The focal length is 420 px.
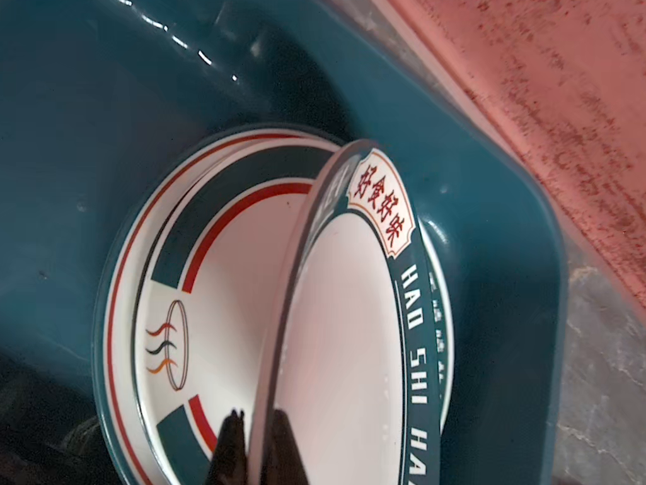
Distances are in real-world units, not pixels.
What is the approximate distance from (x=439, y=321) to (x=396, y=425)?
6.9cm

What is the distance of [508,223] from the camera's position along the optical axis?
278 millimetres

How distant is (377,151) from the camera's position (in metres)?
0.166

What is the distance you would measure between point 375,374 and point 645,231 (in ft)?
1.101

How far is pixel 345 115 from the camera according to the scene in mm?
247

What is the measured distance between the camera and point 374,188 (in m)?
0.175

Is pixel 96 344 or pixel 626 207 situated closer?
pixel 96 344

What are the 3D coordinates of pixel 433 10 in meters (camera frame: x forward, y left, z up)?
(0.349, -0.088, 0.177)

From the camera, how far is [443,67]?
36.1 cm

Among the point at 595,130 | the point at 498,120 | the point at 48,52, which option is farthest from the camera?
the point at 498,120

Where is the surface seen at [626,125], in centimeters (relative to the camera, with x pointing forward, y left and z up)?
(35.2, -22.2, 8.4)

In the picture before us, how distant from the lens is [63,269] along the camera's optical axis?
0.595ft

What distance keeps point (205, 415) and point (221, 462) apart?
10.6 cm

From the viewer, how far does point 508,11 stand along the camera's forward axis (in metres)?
0.325

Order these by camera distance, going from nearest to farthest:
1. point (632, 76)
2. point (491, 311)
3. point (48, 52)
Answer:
point (48, 52) < point (491, 311) < point (632, 76)

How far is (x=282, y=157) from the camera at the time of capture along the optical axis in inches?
8.44

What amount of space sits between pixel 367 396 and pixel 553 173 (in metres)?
0.311

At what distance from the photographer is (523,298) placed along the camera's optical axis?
274 mm

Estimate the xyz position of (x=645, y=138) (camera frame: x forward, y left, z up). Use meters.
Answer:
(0.352, -0.233, 0.075)

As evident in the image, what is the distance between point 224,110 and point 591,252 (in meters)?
0.358

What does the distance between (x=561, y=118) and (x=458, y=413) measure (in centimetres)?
23.9

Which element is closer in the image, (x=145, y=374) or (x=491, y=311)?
(x=145, y=374)
